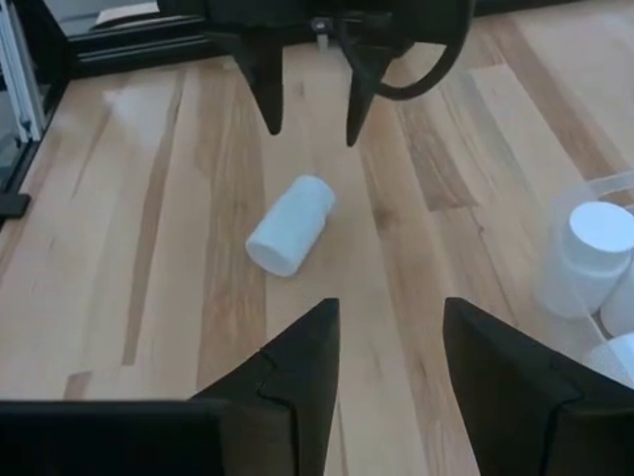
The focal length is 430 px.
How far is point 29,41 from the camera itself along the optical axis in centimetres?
49.1

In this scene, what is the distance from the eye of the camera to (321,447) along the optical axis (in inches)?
3.20

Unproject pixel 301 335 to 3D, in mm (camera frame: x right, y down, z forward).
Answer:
(-3, 18, 82)

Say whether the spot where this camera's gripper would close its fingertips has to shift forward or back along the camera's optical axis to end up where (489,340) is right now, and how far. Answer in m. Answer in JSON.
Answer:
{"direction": "back", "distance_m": 0.032}

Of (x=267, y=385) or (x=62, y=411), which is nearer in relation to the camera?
(x=62, y=411)

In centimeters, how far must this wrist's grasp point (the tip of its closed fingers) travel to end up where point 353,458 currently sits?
16.6

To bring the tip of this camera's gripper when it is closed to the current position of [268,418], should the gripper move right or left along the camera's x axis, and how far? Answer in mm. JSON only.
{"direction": "left", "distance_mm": 25}

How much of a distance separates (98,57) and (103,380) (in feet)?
1.32

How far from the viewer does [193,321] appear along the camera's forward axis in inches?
12.12

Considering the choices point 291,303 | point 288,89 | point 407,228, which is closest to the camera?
point 291,303

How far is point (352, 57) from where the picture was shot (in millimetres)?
247

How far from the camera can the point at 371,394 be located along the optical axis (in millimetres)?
257

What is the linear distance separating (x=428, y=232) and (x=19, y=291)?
31.9 centimetres

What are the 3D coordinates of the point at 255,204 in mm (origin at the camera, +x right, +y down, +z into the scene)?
(-51, -28, 368)

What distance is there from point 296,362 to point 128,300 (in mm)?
291

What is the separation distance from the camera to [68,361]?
304 mm

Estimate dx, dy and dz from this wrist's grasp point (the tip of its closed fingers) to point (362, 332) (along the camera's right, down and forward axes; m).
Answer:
(0.011, 0.043, 0.175)

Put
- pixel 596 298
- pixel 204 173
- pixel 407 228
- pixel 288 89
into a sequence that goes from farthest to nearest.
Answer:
pixel 288 89 > pixel 204 173 > pixel 407 228 > pixel 596 298

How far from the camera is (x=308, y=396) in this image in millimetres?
67

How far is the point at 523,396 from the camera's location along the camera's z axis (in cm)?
6.3

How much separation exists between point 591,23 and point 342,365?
19.18 inches

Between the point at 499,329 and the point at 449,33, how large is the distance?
0.602 feet

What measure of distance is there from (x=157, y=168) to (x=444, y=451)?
0.34 m

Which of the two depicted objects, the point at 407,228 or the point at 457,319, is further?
the point at 407,228

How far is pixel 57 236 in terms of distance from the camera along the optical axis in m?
0.38

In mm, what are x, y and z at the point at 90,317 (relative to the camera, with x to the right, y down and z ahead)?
(-163, 58, 323)

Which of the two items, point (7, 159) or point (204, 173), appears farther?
point (7, 159)
